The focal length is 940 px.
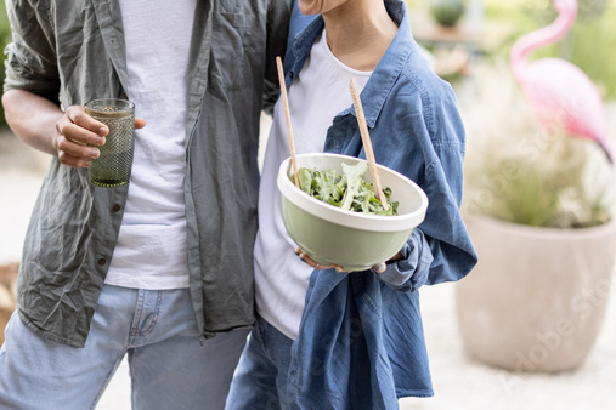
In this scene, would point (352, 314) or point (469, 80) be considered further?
point (469, 80)

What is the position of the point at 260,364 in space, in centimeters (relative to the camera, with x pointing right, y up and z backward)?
(-11, -36, -213)

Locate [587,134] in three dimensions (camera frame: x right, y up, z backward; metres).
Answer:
(1.13, 0.29, -3.93)

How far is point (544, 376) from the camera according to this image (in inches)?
153

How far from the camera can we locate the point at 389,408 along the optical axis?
5.93 feet

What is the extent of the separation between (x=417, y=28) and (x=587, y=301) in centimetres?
440

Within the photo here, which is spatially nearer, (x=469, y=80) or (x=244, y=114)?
(x=244, y=114)

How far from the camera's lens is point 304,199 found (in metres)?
1.53

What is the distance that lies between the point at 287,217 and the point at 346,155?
230mm

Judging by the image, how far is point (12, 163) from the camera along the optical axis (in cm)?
575

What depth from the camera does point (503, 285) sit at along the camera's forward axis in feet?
12.3

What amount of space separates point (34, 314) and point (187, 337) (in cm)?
30

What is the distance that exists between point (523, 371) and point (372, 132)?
7.81 feet

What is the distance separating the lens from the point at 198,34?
5.89 feet

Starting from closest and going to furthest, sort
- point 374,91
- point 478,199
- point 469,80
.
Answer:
point 374,91 → point 478,199 → point 469,80

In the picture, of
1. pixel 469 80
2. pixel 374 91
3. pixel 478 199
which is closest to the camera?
pixel 374 91

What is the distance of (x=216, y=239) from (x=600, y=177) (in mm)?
2524

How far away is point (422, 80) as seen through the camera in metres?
1.74

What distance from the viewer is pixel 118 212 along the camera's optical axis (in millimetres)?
1775

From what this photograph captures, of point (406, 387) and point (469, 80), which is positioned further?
point (469, 80)

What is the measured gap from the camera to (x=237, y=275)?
185cm

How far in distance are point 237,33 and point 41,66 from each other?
425mm

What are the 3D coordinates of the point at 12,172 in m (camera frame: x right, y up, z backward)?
(-1.79, 0.19, -5.59)
